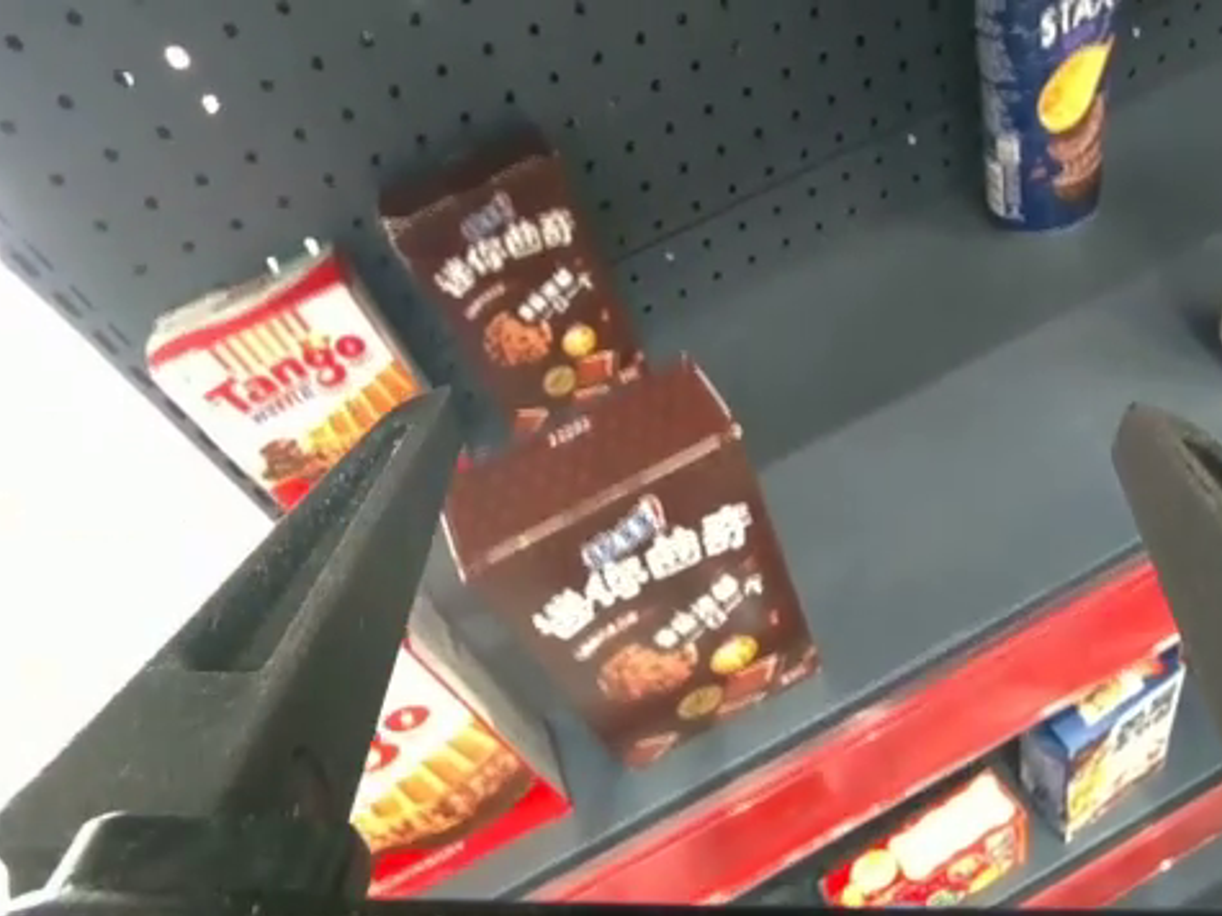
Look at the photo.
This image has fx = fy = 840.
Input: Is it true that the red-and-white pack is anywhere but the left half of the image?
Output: no
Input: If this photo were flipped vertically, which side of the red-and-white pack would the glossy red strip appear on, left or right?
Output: right
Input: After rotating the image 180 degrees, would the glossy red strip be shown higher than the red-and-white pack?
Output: yes
